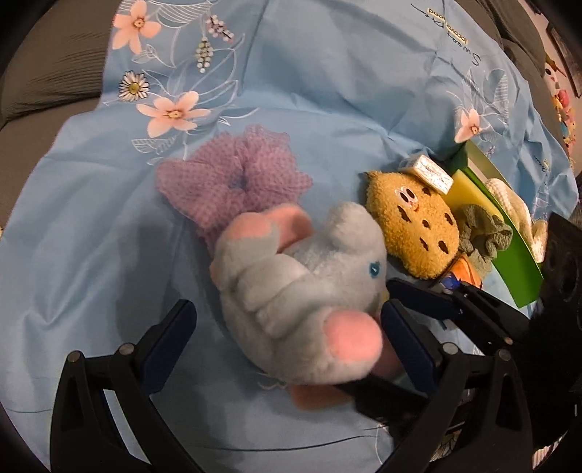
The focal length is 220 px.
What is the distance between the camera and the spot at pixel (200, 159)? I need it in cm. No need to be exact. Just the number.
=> 15
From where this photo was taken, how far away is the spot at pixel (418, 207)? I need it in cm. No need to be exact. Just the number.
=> 21
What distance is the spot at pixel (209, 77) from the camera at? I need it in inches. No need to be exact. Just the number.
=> 10
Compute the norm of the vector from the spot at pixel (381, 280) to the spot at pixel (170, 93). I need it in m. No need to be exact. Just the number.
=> 0.37
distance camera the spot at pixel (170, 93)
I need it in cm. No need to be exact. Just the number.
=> 25
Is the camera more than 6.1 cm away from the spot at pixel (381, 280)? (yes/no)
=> yes
